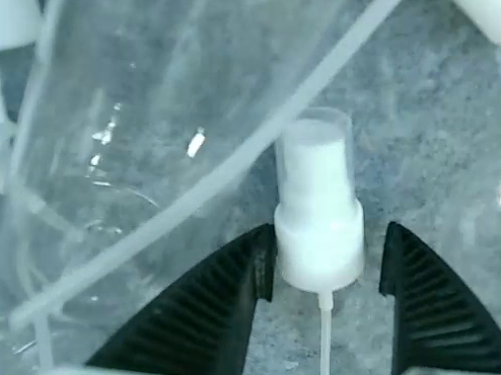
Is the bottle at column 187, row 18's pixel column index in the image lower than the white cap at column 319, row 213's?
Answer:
yes
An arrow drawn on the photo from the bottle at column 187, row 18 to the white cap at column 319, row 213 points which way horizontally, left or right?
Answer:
right
